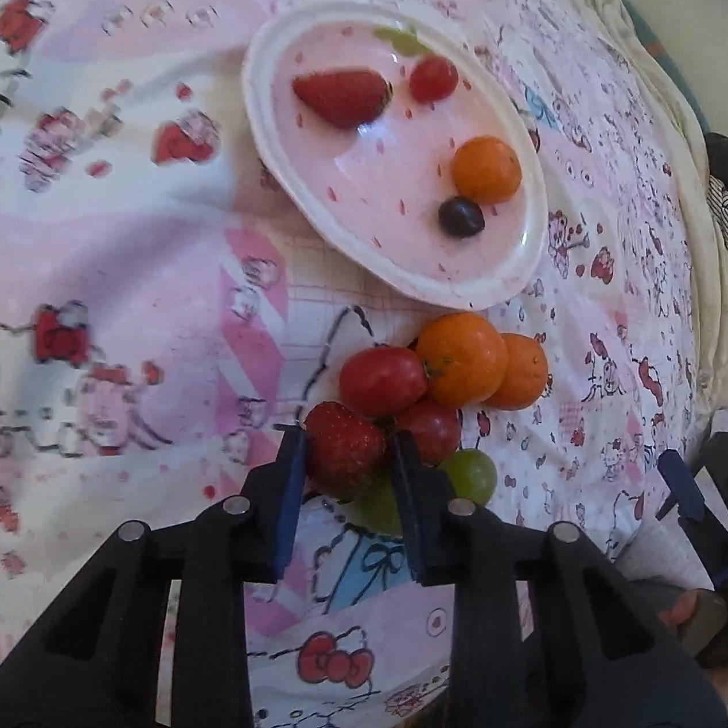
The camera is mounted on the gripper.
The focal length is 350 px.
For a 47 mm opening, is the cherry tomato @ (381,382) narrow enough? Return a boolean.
True
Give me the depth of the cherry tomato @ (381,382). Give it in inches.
About 5.3 in.
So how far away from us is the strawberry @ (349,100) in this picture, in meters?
About 0.133 m.
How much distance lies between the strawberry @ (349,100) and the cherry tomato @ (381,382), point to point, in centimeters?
About 12.8 cm.
